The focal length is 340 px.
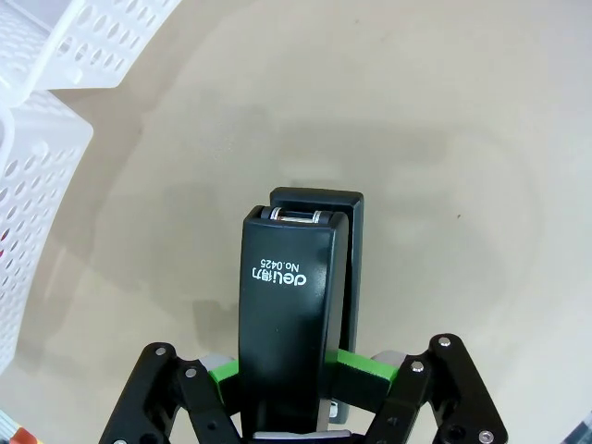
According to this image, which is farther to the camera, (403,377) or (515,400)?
(515,400)

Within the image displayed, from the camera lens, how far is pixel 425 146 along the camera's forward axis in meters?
0.15

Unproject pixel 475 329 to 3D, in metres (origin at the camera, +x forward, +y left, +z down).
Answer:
(0.178, -0.109, 0.062)

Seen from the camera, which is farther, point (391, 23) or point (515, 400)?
point (515, 400)

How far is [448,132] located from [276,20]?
97mm

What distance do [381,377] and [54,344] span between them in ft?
0.68

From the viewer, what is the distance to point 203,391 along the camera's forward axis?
90mm

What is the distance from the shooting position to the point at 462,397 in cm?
8.0

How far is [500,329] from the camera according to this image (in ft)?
0.59

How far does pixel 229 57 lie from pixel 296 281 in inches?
4.24

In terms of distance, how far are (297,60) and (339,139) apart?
0.04m

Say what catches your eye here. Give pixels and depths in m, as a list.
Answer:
- black stapler (287,296): 0.087 m

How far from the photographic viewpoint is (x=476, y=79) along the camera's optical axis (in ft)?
0.46

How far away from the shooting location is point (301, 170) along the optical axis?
0.496 feet

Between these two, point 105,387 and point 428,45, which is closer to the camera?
point 428,45

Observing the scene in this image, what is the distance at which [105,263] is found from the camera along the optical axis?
0.16m

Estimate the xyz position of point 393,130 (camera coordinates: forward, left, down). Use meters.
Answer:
(0.147, -0.045, -0.045)

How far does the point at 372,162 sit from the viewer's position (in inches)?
5.94
